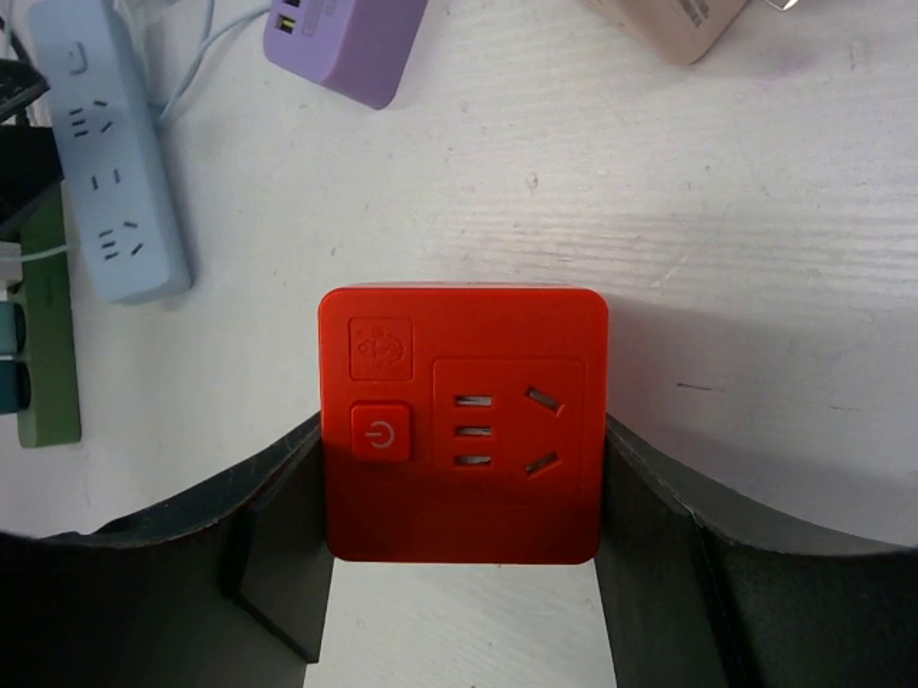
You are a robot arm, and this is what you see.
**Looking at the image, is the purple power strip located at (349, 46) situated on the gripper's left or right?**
left

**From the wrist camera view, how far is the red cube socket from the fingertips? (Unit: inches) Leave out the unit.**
1.4

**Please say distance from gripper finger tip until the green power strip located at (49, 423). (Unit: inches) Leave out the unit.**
16.3

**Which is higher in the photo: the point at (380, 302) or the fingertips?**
the point at (380, 302)

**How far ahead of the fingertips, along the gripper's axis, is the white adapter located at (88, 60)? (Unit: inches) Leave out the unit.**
9.5

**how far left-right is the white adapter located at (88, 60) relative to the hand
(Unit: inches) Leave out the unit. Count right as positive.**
-8.3

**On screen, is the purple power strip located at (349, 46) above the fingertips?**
yes

